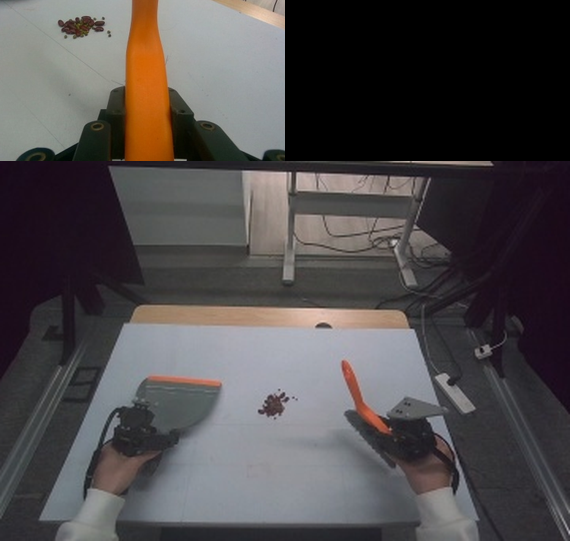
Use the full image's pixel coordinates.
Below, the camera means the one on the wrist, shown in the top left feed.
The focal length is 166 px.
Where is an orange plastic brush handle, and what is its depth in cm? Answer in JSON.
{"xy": [149, 94], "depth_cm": 8.8}
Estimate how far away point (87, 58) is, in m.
0.239
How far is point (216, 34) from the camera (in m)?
0.284
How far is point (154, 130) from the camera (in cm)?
7.8
